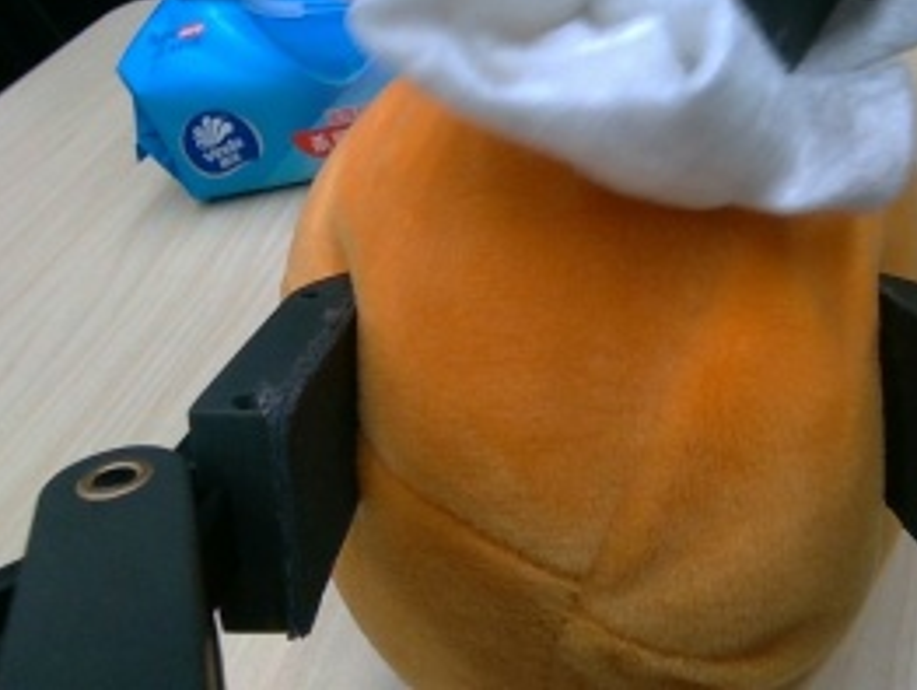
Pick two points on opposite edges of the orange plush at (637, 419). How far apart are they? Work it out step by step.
Actual size ≈ 5.7 cm
Edges: (362, 376), (880, 457)
Size in the image = √((880 − 362)² + (457 − 376)²) = 524 px
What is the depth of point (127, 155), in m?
0.391
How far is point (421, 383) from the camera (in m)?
0.079
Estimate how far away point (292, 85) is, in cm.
29.1
